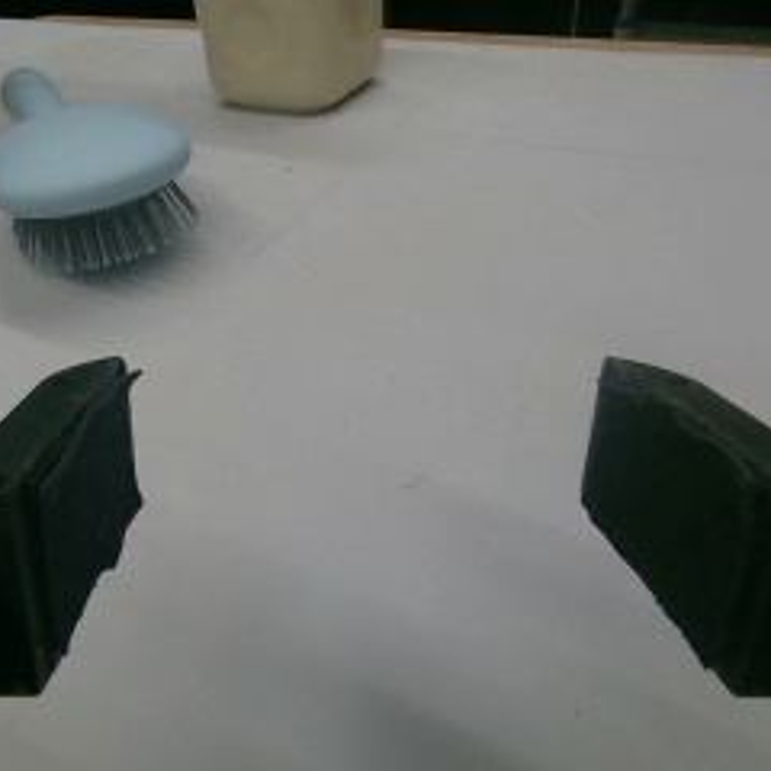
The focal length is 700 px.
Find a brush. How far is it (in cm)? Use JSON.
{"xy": [81, 165], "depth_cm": 21.8}
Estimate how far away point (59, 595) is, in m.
0.074
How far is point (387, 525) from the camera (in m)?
0.158
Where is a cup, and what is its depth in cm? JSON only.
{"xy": [290, 49], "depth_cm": 33.9}
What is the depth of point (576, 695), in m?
0.125
